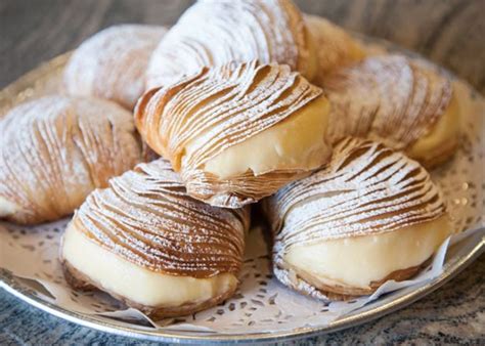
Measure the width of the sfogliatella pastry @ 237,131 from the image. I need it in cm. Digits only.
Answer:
9.3
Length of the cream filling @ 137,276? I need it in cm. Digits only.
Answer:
8.5
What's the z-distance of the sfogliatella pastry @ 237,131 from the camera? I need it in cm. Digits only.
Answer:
49.4
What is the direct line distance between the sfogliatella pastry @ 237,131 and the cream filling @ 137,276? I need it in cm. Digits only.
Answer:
8.5
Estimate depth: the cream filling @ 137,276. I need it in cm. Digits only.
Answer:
49.0
